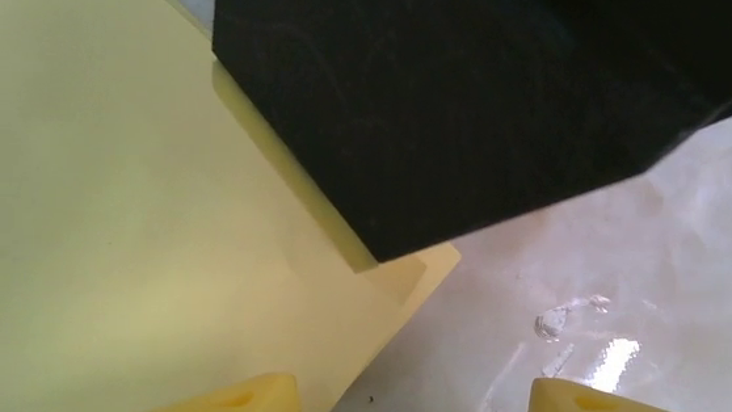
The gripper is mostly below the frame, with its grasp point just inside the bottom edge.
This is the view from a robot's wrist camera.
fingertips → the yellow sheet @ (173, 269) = 64 millimeters
